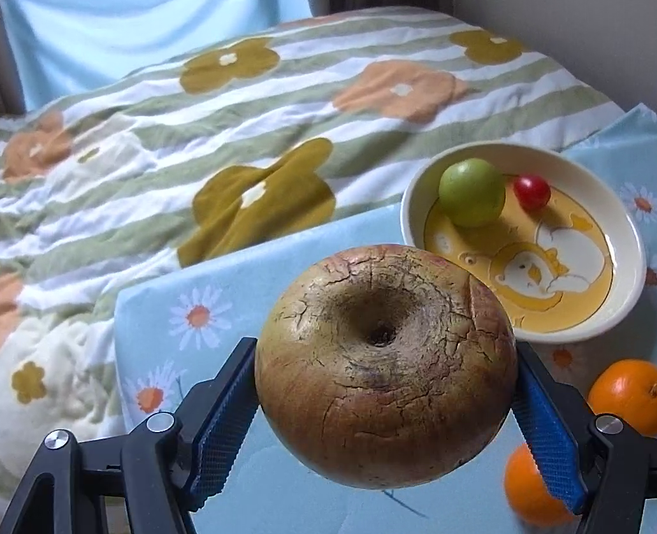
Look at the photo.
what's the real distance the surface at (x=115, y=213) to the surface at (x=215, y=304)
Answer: 47.9 cm.
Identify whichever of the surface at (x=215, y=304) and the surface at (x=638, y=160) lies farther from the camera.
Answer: The surface at (x=638, y=160).
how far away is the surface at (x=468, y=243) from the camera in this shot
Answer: 29.2 cm.
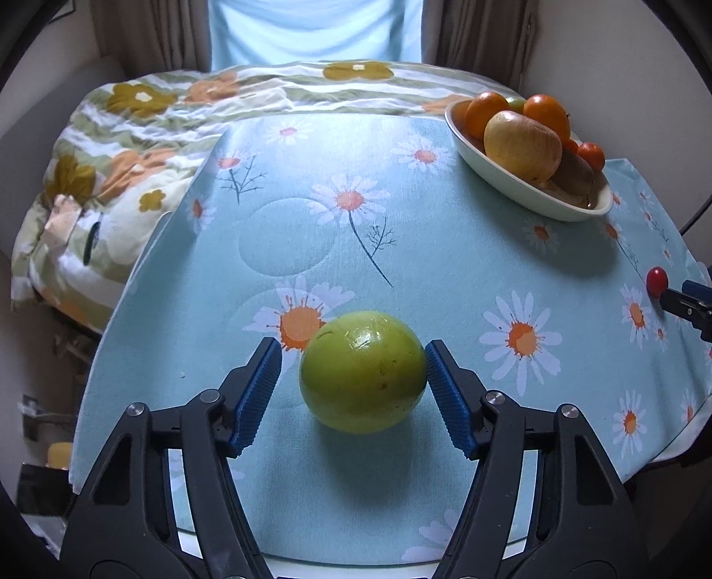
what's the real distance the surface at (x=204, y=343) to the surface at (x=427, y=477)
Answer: 14.0 cm.
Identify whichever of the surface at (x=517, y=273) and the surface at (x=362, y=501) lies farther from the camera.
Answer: The surface at (x=517, y=273).
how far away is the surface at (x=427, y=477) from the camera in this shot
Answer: 10.2 cm.
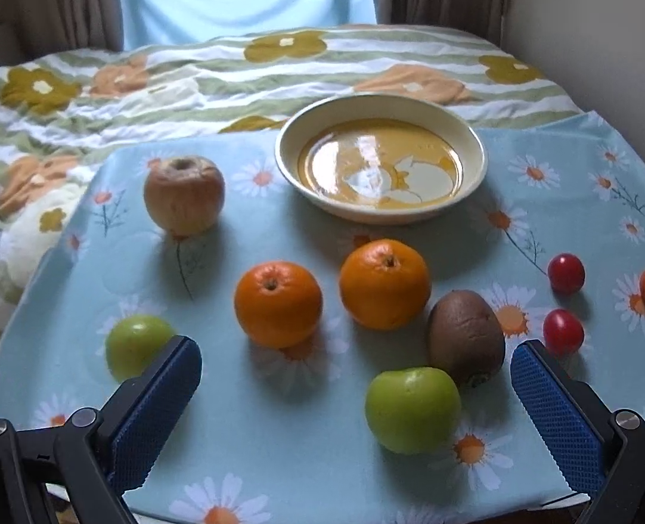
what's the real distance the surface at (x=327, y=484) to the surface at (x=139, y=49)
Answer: 143.1 cm.
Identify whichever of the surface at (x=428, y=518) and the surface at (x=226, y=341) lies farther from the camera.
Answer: The surface at (x=226, y=341).
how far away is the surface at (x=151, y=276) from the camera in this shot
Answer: 28.7 cm.
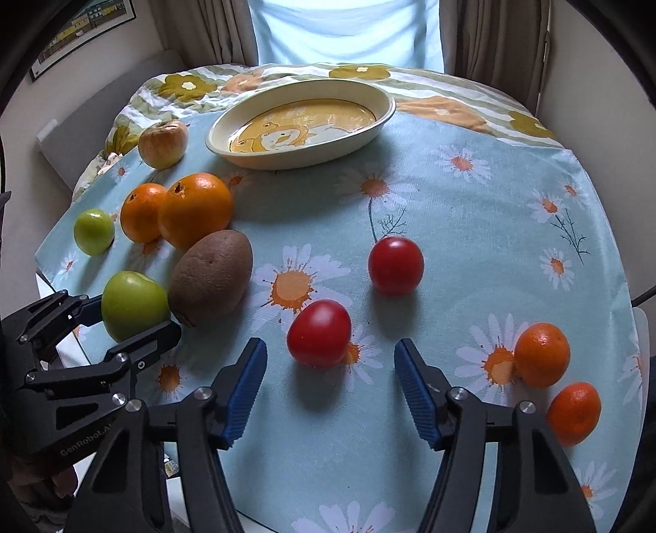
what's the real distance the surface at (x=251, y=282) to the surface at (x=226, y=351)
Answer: 4.7 cm.
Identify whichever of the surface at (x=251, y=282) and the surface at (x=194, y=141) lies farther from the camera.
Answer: The surface at (x=194, y=141).
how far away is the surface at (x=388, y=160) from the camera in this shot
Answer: 20.2 cm.
